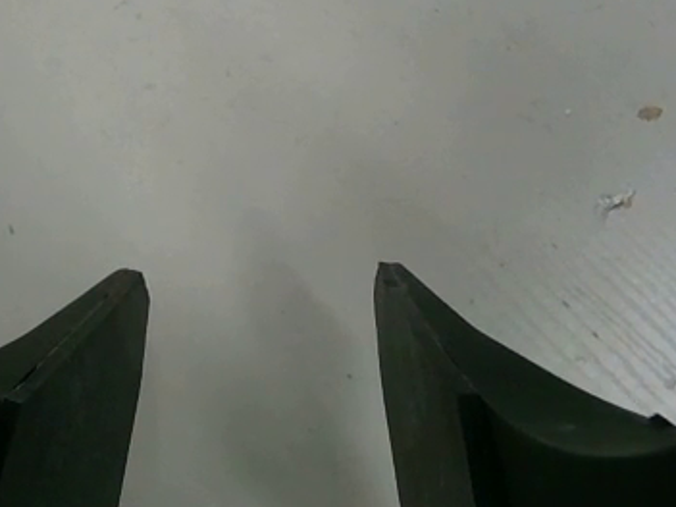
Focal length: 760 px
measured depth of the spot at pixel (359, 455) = 0.20 metres
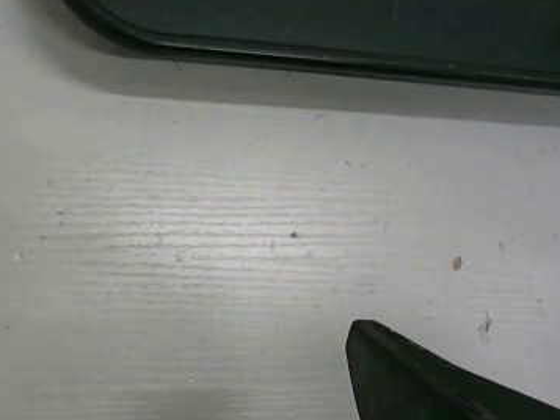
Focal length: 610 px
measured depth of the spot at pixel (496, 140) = 0.28 metres
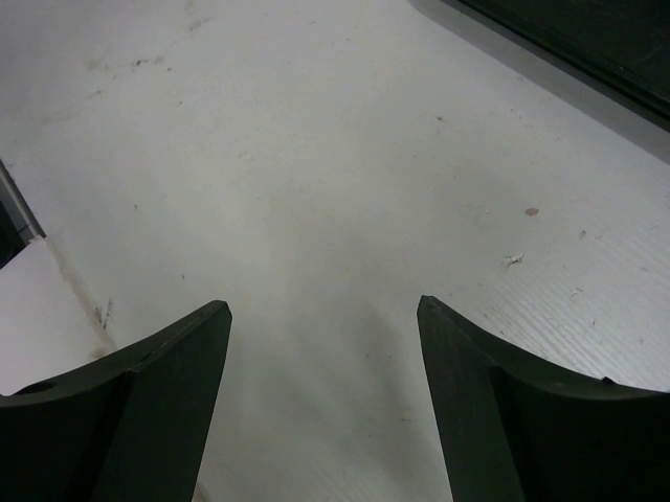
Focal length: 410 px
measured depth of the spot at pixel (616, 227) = 0.19 metres
